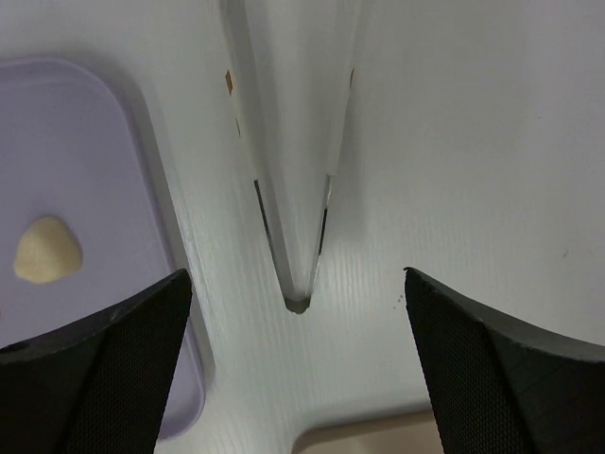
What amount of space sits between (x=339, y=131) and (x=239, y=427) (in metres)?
0.197

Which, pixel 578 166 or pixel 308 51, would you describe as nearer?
pixel 308 51

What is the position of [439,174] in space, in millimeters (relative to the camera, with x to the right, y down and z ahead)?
(78, -30, 207)

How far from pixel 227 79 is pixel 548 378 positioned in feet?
0.588

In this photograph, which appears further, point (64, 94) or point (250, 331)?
point (250, 331)

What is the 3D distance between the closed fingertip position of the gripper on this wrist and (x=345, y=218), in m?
0.072

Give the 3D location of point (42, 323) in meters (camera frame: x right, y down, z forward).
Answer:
(-0.150, 0.055, 0.212)

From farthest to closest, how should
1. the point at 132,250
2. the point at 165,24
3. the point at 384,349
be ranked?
1. the point at 384,349
2. the point at 132,250
3. the point at 165,24

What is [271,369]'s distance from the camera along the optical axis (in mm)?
232

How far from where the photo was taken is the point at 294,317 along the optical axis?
0.224m

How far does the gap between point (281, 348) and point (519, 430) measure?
0.169 metres

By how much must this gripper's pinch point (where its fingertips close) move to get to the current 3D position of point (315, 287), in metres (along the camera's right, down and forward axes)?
(0.011, 0.014, 0.071)

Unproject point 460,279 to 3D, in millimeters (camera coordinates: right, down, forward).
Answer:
(98, 31, 225)

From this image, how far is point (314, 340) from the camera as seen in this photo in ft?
0.750

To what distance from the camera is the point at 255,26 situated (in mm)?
182

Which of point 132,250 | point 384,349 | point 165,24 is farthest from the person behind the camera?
point 384,349

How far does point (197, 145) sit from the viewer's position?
0.195 m

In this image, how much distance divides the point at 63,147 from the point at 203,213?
7.8cm

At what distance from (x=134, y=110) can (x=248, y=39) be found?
0.068 meters

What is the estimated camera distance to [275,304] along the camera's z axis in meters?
0.221

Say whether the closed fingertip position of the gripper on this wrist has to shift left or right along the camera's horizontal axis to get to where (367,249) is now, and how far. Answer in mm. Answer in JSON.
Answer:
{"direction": "right", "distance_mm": 41}

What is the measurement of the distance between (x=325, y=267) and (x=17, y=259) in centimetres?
16.4

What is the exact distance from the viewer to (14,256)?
202mm

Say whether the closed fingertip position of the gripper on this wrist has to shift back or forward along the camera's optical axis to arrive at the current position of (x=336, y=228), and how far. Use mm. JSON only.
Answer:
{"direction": "forward", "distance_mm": 62}

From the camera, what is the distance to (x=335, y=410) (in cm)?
24.3

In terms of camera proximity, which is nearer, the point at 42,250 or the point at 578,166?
the point at 42,250

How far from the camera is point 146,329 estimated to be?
108 millimetres
